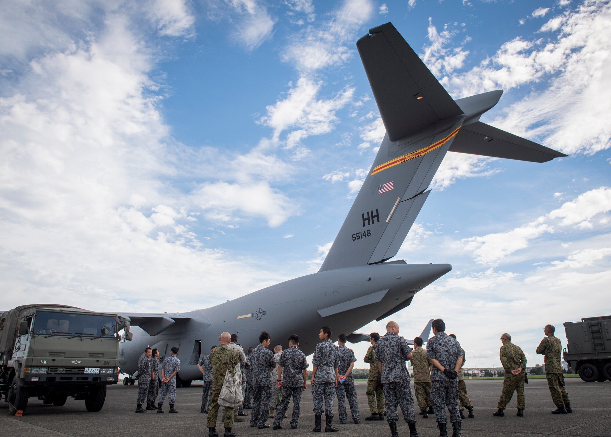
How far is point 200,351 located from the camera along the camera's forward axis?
14.0 meters

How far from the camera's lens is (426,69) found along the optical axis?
24.1 feet

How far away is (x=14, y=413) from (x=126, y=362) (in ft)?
35.0

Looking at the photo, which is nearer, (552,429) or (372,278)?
(552,429)

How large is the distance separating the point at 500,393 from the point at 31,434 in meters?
11.2

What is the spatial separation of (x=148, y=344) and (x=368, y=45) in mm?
14651

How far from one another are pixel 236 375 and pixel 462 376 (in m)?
3.88

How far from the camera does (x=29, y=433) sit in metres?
5.40

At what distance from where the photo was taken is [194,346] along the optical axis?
1416 centimetres

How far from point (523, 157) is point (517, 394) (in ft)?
17.0

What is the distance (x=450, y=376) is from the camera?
4.76 meters

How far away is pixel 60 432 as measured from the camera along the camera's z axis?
555 centimetres

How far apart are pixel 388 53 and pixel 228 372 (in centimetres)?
569

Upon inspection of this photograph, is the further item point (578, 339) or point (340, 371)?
point (578, 339)

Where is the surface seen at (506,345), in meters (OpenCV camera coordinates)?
(3.34, 2.11, 6.77)

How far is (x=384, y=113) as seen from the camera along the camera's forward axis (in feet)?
28.6

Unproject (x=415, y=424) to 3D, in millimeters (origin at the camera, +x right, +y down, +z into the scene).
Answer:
(1247, 2331, 4629)

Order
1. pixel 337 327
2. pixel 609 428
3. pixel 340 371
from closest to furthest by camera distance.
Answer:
pixel 609 428 < pixel 340 371 < pixel 337 327

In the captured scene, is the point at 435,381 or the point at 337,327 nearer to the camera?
the point at 435,381

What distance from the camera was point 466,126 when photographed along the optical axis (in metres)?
8.70

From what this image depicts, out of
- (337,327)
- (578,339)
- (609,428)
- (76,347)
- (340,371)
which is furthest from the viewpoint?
(578,339)

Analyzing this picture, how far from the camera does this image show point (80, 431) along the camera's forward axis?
5707 mm

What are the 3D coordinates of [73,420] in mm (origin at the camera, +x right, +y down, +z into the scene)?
(-3967, 3442, 6969)
